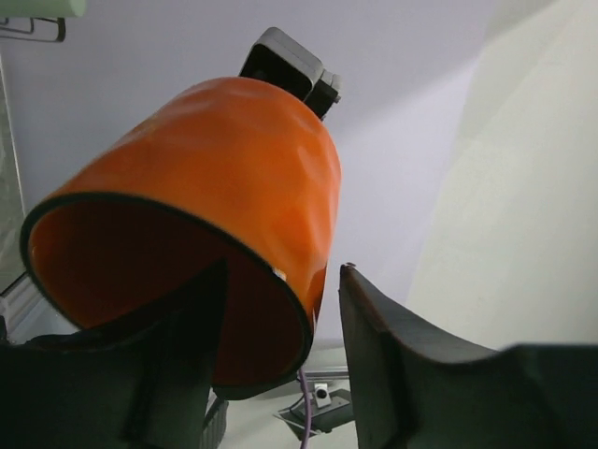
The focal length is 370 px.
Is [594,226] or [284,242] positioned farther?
[594,226]

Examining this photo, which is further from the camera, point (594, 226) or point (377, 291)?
point (594, 226)

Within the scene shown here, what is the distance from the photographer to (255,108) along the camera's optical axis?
0.12m

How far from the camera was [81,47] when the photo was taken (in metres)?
0.63

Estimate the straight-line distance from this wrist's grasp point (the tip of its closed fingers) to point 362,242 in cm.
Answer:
73.5

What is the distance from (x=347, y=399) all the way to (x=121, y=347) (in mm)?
948

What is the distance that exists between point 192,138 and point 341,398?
956 mm

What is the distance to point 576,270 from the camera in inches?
41.79

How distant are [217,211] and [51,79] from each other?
73.3cm

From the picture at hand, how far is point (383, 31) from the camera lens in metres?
0.70

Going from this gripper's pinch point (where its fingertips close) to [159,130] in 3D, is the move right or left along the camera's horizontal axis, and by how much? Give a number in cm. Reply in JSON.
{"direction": "left", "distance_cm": 3.3}

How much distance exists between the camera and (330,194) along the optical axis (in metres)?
0.13

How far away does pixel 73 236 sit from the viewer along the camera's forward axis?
113 mm

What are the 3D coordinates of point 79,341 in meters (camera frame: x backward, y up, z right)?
(-0.068, -0.022, -0.041)

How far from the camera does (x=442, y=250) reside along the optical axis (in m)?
0.94

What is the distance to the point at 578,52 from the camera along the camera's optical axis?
2.748 feet

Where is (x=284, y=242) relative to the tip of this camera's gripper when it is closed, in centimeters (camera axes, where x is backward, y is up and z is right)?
(5.5, 1.4, 0.3)

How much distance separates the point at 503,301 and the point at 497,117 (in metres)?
0.53

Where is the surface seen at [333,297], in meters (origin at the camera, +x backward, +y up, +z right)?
(-0.957, -0.186, 0.092)

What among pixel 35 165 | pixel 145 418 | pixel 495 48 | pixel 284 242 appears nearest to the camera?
pixel 145 418

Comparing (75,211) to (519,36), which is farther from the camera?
(519,36)

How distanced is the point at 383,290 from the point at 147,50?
0.74 m

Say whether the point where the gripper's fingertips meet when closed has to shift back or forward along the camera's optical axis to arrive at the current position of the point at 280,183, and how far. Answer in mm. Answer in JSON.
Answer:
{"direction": "back", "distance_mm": 46}

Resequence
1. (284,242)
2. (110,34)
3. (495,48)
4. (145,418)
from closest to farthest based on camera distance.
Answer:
1. (145,418)
2. (284,242)
3. (110,34)
4. (495,48)

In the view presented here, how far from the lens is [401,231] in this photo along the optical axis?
0.88 meters

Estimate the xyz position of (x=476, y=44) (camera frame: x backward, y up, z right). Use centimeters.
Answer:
(-74.6, 37.5, 36.7)

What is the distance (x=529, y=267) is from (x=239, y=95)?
1139 mm
